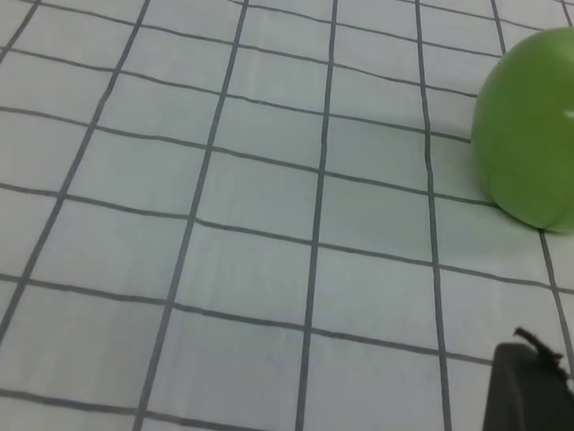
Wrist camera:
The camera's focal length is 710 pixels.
In terms of distance from the camera, by what margin does point x=477, y=113 exceed point x=355, y=329? (in cm)
about 4.4 centimetres
Tell me the distance between point x=426, y=372 and point x=233, y=358. (in cm)
about 6.6 centimetres
Point x=18, y=161 vs point x=293, y=99: is the first one nearer the camera?
yes
